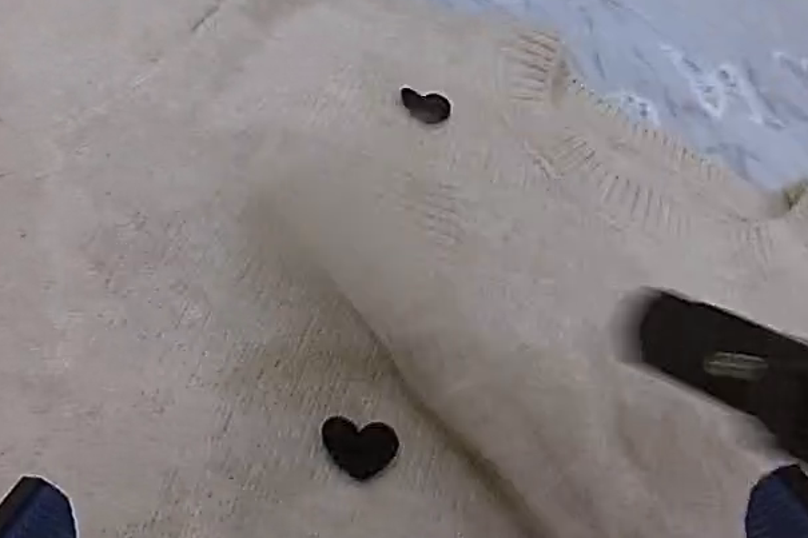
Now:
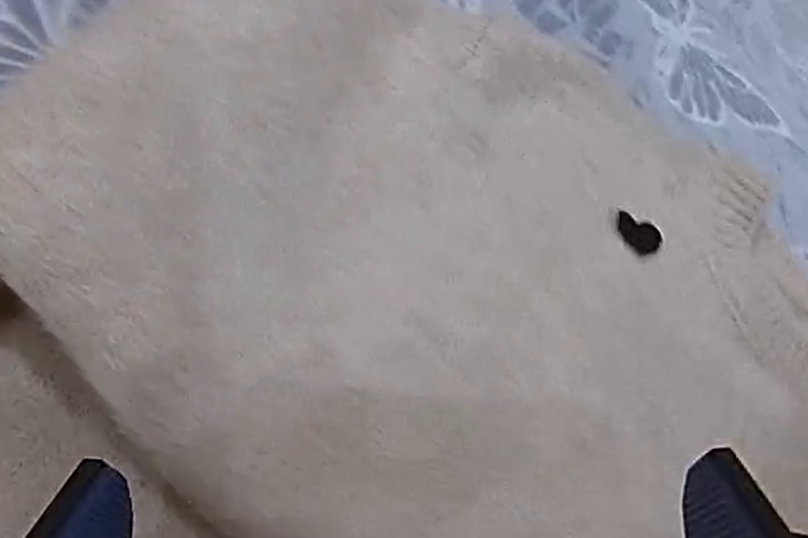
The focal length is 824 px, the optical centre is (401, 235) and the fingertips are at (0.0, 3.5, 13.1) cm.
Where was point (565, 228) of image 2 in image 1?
[347, 117]
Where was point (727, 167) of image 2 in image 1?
[517, 29]
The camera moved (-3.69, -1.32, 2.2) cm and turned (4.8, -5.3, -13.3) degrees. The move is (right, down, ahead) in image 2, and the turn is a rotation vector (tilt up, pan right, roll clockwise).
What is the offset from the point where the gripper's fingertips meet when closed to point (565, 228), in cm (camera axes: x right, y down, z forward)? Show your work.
In image 1: (347, 117)
Lens distortion: small
Corrected for the turn = (347, 117) rotated by (-4.8, 5.3, 13.3) degrees = (443, 186)
Disparity in x = 443 − 565 = -122 px
Pixels from centre = 443 − 401 = 42 px
Depth = (focal length × move right − pixels from centre × move ahead) ÷ disparity = (824 × (-3.69) − 42 × 2.2) ÷ (-122) = (-3040.56 − 92.4) ÷ (-122) = -3132.96 ÷ (-122) = 25.7 cm
Right of the camera = (x − centre x) × depth ÷ focal length = (565 − 401) × 25.7 ÷ 824 = 5.1 cm
Down from the camera = (y − centre y) × depth ÷ focal length = (228 − 235) × 25.7 ÷ 824 = -0.2 cm
From the fingertips = (right, down, depth) − fingertips = (5.1, -0.2, 25.7) − (0.0, 3.5, 13.1) = (5.1, -3.7, 12.6) cm
Between the fingers? no
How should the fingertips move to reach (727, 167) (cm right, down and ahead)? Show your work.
In image 1: (517, 29)
Lens distortion: too large to triangulate
Depth ≈ 32.0 cm
Right of the camera ≈ 13.4 cm
Down from the camera ≈ -2.8 cm
From the fingertips = (right, down, depth) − fingertips = (13.4, -2.8, 32.0) − (0.0, 3.5, 13.1) = (13.4, -6.3, 18.9) cm
Between the fingers? no
